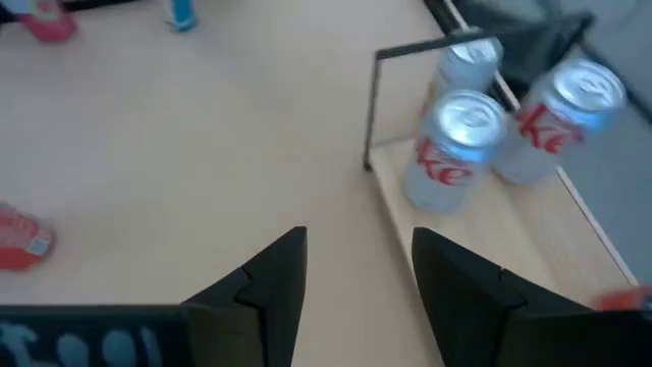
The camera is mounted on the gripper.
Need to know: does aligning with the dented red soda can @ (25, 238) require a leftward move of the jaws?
yes
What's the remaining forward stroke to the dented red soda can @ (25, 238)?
8.4 inches
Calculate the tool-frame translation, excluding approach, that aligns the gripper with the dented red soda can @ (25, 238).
13.4 inches to the left, 4.7 inches down
